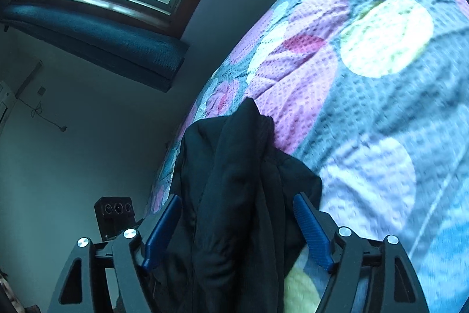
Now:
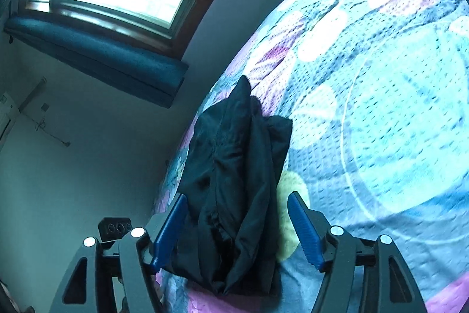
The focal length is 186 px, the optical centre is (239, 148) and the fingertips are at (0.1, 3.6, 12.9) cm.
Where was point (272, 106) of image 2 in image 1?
[292, 135]
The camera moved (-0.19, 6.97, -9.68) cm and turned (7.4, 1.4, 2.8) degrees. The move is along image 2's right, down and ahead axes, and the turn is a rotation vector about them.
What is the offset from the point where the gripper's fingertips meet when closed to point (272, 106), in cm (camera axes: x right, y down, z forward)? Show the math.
Same point in image 1: (292, 135)
Lens distortion: small
Without the rotation = (292, 135) rotated by (-7.4, -1.4, -2.8) degrees = (287, 157)
Parallax in y = 157 - 106 = 51 px
Pixels from centre = 157 - 148 = 9 px
Depth = (focal length * move down - pixels from centre * move ahead) / parallax = (186 * 6.97 - 9 * (-9.68)) / 51 = (1296.42 - (-87.12)) / 51 = 1383.54 / 51 = 27.1 cm
Right of the camera ~ 4.9 cm
Down from the camera ~ -6.5 cm
Offset = (right, down, depth) - fingertips = (4.9, -6.5, 27.1) - (0.1, 3.6, 12.9) = (4.8, -10.1, 14.2) cm
Between the fingers? no
